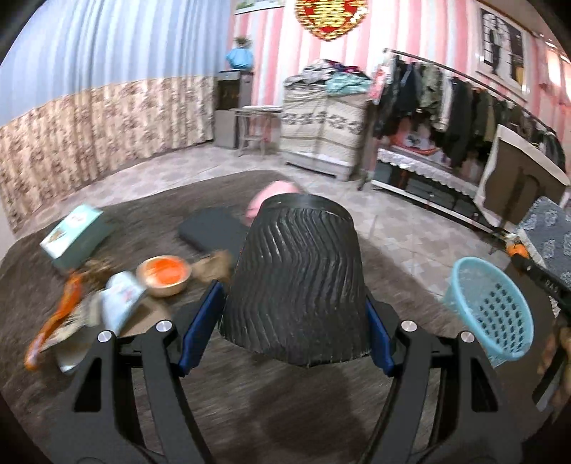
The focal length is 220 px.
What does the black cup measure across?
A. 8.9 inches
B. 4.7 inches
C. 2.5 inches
C. 2.5 inches

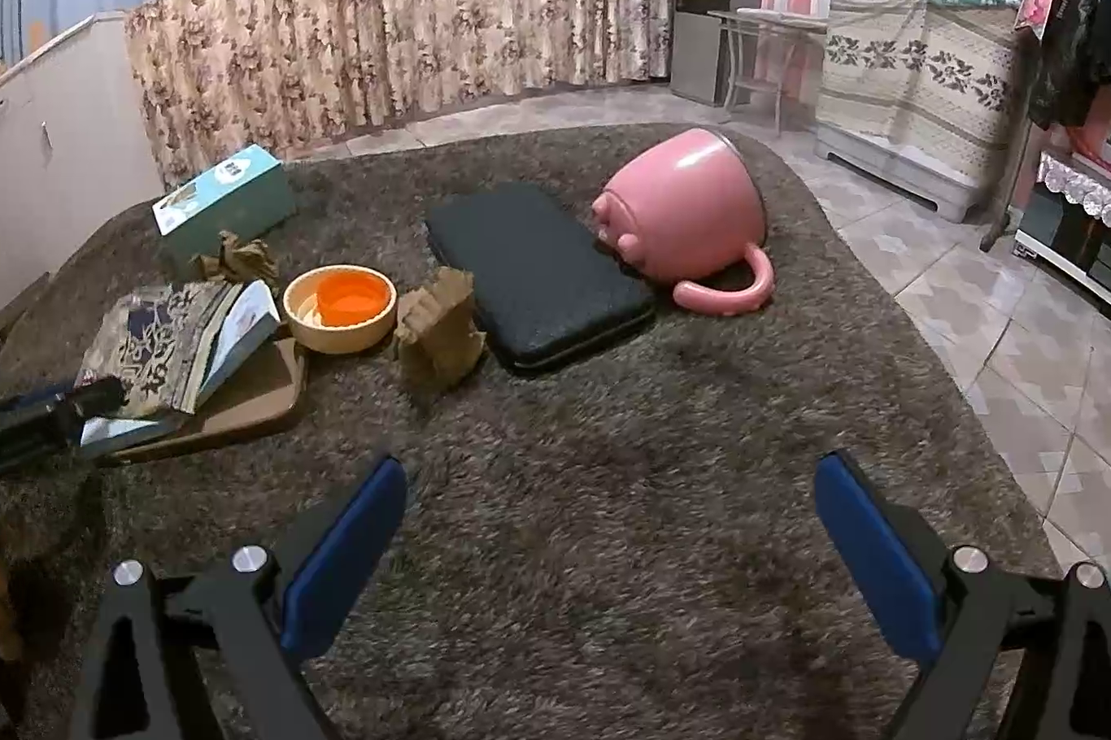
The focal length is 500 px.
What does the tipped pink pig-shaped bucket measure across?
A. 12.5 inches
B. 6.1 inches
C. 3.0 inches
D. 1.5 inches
C. 3.0 inches

